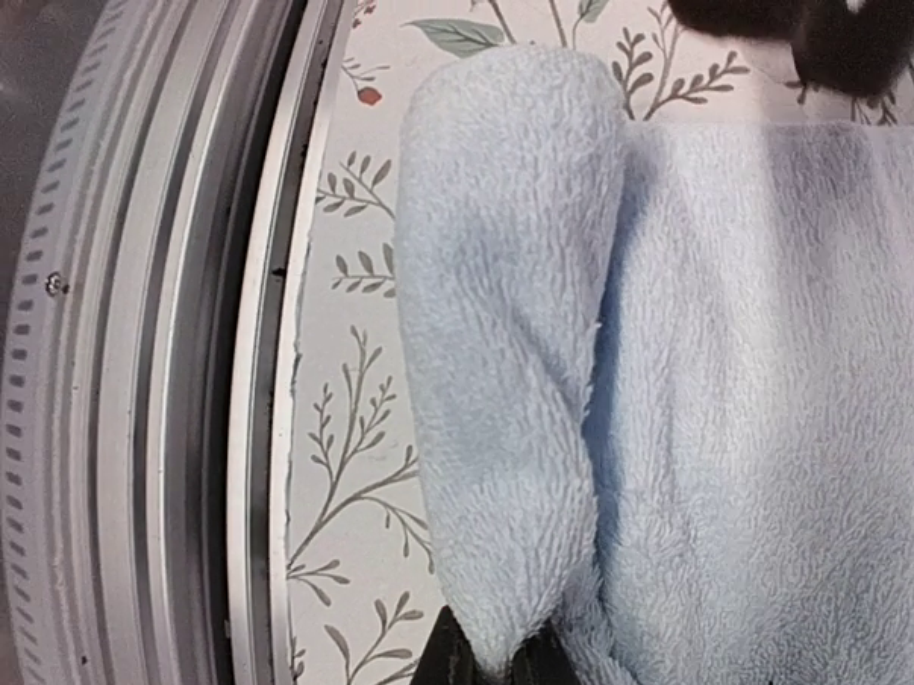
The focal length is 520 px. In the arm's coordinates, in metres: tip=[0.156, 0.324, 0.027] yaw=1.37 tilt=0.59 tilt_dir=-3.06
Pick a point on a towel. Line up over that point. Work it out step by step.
Towel: at (685, 337)
Where the gripper would land: (494, 624)
Gap right in the image: about 0.039 m
Gap up in the image: about 0.056 m
Image right, in the arm's axes = (cos(yaw), sin(yaw)) = (cos(1.37), sin(1.37)) = (0.199, 0.980)
Image up, in the arm's axes = (-sin(yaw), cos(yaw)) = (-0.980, 0.199)
Move = gap right * image right + gap up * image up = 0.039 * (0.199, 0.980) + 0.056 * (-0.980, 0.199) = (-0.047, 0.049) m
New position = tip + move = (0.156, 0.324) + (-0.047, 0.049) = (0.109, 0.373) m
Distance to move = sqrt((-0.047)^2 + 0.049^2) = 0.068 m
Lined up to begin with (within 0.02 m)? 0.068 >= 0.02, so no
